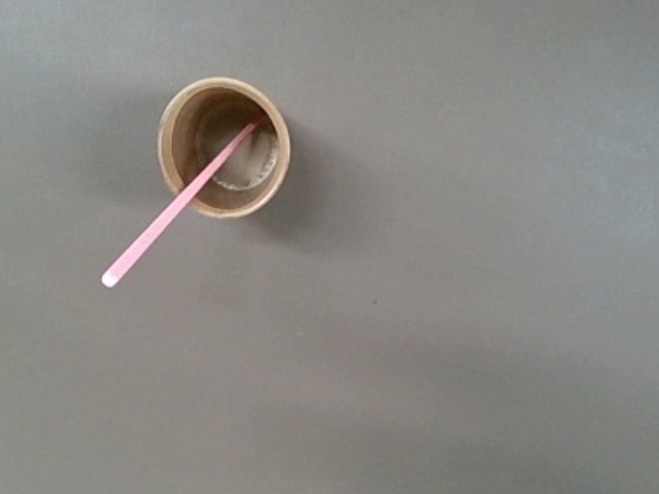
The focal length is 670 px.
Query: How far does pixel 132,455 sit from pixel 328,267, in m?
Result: 0.233
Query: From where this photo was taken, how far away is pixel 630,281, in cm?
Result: 55.7
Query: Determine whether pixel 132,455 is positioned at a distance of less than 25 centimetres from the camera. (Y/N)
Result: N
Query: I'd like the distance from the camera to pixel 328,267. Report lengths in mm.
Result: 541
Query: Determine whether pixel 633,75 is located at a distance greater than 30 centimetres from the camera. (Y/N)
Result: Y
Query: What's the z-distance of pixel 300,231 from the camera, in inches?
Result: 21.1
